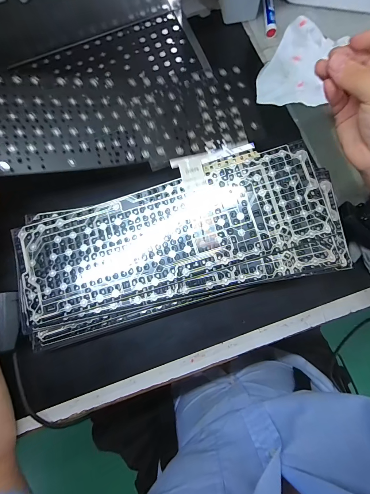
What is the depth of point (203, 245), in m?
0.290
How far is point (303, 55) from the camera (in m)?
0.336
